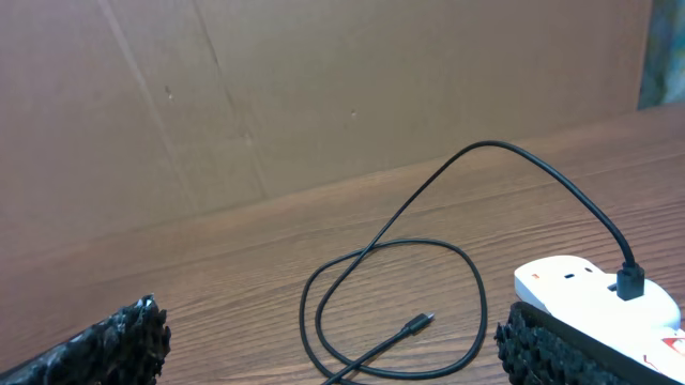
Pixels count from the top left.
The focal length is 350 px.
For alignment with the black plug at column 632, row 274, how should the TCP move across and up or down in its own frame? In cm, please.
right: 17.5 cm, then down: 6.0 cm

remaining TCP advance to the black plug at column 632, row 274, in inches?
approximately 3.8 in

